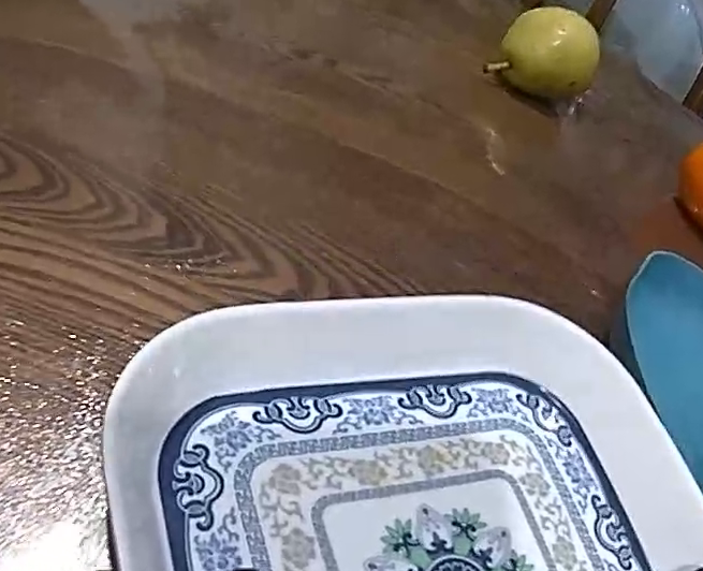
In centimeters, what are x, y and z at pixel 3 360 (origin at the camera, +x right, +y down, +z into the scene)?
(-9.2, 1.8, 15.7)

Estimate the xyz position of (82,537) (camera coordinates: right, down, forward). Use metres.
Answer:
(-0.062, 0.058, 0.135)

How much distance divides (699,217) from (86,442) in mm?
358

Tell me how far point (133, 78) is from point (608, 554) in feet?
0.810

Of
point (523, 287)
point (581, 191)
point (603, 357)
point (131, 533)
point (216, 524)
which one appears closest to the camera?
point (131, 533)

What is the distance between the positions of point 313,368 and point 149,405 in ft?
0.145

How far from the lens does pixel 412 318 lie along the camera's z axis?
0.175 meters

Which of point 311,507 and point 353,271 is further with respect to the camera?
point 353,271

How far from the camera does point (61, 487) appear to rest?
0.462 ft

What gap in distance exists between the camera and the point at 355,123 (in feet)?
0.951

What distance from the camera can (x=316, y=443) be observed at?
0.497 feet

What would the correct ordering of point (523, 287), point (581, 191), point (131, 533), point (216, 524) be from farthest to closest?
point (581, 191), point (523, 287), point (216, 524), point (131, 533)

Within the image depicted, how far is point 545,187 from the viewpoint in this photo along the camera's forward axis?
1.039ft

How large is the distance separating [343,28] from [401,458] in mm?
276

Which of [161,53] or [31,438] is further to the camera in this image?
[161,53]

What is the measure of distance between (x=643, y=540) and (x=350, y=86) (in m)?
0.235

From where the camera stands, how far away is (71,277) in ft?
0.601

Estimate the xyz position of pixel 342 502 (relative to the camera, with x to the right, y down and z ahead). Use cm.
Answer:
(-0.1, 4.8, 14.3)

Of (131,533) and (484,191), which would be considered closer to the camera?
(131,533)

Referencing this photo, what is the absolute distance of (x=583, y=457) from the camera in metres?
0.175

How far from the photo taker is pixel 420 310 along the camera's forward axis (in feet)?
0.576

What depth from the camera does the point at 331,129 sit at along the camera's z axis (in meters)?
0.280

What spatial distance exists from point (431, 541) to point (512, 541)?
0.022m
